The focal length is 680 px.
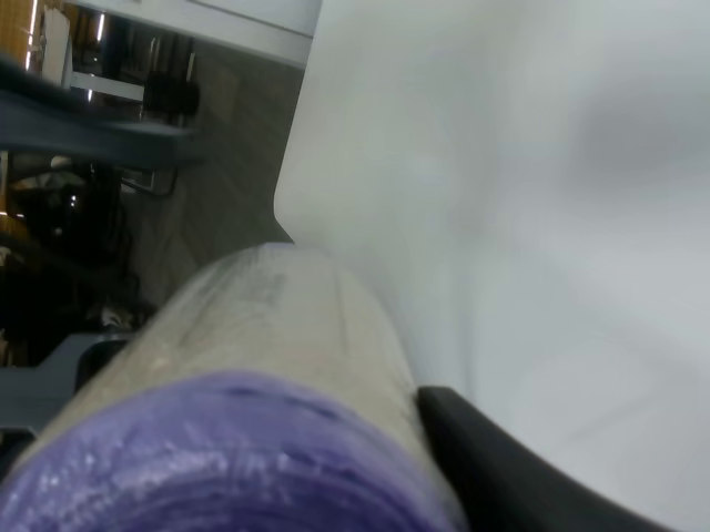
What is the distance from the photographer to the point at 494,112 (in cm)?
39.6

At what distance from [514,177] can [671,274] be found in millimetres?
115

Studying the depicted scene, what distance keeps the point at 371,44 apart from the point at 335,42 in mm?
62

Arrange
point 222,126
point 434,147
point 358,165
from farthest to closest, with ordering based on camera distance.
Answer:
point 222,126
point 358,165
point 434,147

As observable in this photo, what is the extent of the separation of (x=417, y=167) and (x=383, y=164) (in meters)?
0.05

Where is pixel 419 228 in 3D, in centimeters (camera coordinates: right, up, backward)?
(3.9, 3.5, -45.6)

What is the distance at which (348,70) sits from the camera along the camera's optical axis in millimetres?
561

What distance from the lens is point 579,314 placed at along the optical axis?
1.077ft

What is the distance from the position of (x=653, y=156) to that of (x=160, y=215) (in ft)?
10.57

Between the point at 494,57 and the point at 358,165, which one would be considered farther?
the point at 358,165

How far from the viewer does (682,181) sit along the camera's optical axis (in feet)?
0.94

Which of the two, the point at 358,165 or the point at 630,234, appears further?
the point at 358,165

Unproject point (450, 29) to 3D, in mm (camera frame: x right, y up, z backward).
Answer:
(56, 159, -433)

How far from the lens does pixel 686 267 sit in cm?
28.1

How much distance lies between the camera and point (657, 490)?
0.927ft

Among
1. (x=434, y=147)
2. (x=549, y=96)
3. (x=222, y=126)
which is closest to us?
(x=549, y=96)

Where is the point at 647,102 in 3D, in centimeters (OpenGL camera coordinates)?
(12.6, 7.9, -30.4)

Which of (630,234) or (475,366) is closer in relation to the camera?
(630,234)

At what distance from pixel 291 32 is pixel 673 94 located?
47.1 cm

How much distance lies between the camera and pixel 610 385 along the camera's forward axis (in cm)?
30.9

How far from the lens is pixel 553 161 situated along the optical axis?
35.1cm

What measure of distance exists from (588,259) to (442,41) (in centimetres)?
19.5

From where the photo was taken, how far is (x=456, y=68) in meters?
0.43
